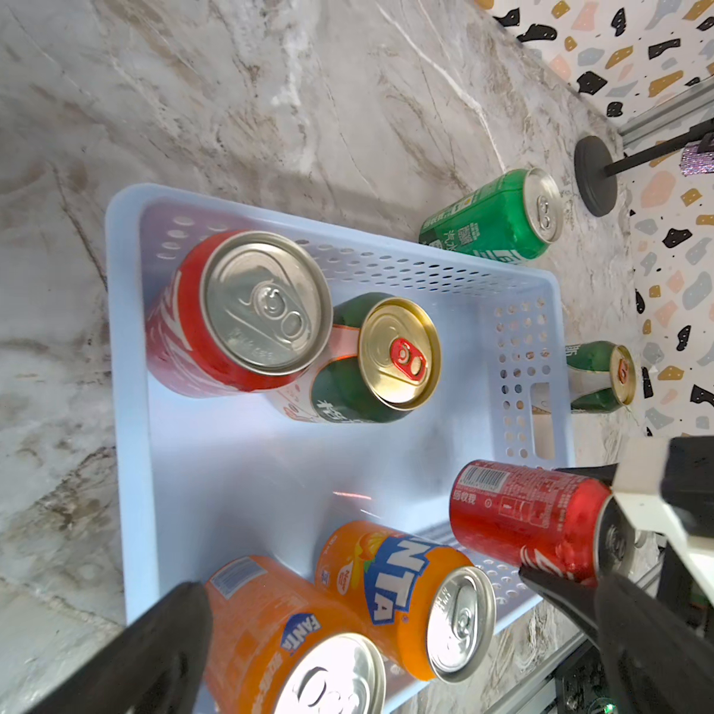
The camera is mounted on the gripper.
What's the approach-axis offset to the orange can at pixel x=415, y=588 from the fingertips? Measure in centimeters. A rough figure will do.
Estimated 8 centimeters.

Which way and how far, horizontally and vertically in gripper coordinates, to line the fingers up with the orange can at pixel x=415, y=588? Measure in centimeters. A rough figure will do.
Go 1 centimeter right and 10 centimeters down.

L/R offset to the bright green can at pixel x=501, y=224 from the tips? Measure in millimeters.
75 millimeters right, approximately.

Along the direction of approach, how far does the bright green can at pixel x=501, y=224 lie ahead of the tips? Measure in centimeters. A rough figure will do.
25 centimeters in the pointing direction.

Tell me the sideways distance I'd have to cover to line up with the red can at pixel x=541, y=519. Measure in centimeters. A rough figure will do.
Probably 8 centimeters right.

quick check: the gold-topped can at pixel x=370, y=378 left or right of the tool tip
Looks like left.

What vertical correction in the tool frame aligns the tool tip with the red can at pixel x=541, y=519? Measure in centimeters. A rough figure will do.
Move 9 centimeters down.

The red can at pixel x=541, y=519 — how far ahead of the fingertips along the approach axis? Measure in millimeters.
That'd be 115 millimeters.

